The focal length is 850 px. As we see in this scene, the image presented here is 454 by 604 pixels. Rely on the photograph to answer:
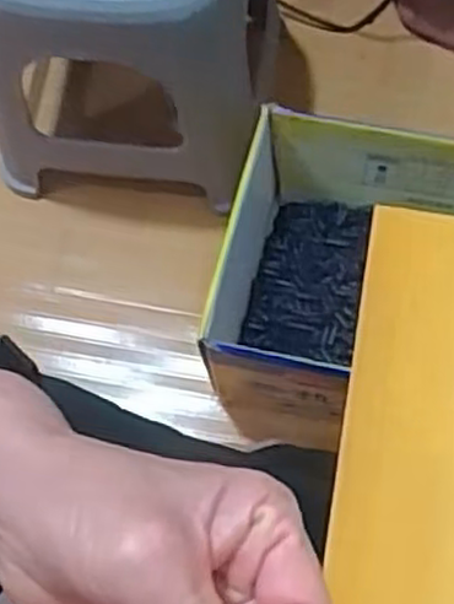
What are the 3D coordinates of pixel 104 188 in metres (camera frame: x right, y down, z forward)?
(-0.144, -0.133, 1.041)

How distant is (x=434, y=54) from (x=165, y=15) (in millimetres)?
446

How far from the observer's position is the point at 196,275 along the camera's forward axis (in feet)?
3.382

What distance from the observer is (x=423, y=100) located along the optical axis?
3.654 ft

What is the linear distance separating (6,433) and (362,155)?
69.0 cm

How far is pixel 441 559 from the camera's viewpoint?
0.373m

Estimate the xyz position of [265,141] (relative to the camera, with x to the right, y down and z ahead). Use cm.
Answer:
(4.2, -16.7, 91.2)

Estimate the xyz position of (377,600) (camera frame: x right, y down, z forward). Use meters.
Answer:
(0.067, 0.133, 0.366)

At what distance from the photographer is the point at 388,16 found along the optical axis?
110.8 centimetres

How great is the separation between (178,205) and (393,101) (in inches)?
12.99

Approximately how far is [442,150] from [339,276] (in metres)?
0.164

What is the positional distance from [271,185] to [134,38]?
23.3 cm

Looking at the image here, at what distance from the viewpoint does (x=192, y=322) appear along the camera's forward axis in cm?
98.0

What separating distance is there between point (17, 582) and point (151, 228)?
0.803 m

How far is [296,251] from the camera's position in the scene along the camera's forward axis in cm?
94.0

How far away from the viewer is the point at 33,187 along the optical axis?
1033mm

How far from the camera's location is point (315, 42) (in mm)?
1145

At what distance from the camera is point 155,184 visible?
103.7cm
